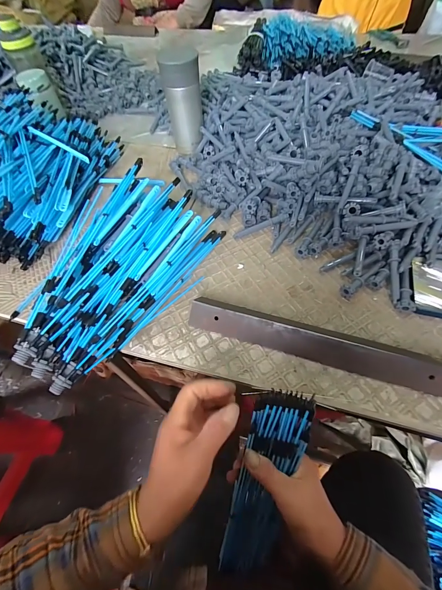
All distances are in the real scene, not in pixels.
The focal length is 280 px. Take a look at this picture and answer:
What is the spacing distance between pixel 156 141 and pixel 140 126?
88mm

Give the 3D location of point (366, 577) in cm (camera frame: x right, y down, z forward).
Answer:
(13.1, 25.4, 25.2)

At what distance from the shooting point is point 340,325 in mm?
375

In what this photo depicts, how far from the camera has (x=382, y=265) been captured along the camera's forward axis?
0.413m

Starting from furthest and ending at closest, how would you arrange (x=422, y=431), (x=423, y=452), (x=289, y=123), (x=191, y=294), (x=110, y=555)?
(x=423, y=452)
(x=289, y=123)
(x=191, y=294)
(x=422, y=431)
(x=110, y=555)

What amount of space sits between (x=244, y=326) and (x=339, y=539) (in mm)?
231

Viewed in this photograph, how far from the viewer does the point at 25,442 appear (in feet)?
3.074

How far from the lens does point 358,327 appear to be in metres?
0.370

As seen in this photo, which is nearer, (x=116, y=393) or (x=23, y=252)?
(x=23, y=252)

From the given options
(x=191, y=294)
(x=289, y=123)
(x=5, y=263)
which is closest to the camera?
(x=191, y=294)

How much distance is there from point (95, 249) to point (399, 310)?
41.8 centimetres

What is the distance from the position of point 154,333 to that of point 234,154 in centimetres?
37.0

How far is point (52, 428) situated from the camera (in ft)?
3.364

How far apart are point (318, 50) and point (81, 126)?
65.6cm

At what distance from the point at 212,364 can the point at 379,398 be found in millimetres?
197

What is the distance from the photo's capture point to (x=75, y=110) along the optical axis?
714 millimetres

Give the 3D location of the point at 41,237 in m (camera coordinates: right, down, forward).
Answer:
(-0.291, -0.093, 0.455)

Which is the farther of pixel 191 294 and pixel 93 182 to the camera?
pixel 93 182

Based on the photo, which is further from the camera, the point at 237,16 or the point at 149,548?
the point at 237,16

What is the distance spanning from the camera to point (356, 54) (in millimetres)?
687

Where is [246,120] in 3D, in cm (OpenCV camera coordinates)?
(5.1, -34.8, 55.9)

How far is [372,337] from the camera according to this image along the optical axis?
0.362 m

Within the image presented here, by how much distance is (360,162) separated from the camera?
448 mm
